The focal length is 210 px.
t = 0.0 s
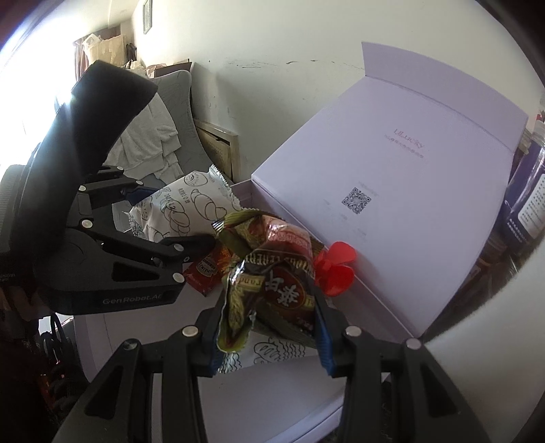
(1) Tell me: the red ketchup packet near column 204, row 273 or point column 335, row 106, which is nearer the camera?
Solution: red ketchup packet near column 204, row 273
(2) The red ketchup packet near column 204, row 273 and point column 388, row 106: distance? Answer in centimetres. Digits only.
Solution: 26
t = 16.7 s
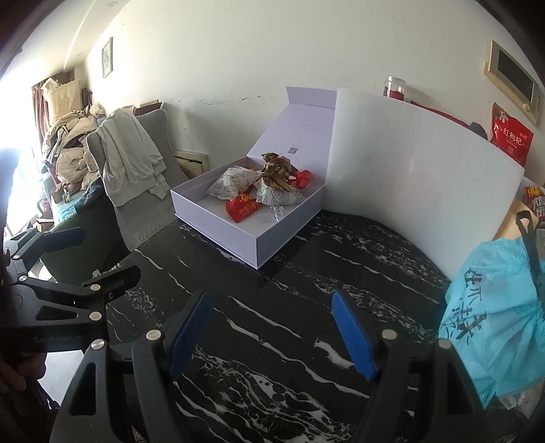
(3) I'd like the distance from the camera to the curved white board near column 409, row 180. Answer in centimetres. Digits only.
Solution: 30
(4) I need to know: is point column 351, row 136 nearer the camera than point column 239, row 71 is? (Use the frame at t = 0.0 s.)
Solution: Yes.
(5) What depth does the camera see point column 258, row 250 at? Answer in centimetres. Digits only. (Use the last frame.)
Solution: 28
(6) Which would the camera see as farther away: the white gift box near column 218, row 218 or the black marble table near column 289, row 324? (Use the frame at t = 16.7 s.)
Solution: white gift box
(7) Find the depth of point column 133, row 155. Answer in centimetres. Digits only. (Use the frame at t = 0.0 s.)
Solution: 56
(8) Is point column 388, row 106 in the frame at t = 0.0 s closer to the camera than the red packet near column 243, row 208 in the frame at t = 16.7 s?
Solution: Yes.
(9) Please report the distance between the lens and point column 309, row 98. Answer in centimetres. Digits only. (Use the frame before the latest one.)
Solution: 40
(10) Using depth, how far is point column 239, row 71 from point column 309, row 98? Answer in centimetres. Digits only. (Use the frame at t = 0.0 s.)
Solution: 30
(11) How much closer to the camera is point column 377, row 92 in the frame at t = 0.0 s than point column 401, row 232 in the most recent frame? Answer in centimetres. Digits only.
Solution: 17
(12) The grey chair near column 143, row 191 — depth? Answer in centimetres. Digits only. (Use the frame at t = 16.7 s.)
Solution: 81
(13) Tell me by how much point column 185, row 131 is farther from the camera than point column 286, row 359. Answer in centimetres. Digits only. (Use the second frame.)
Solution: 75
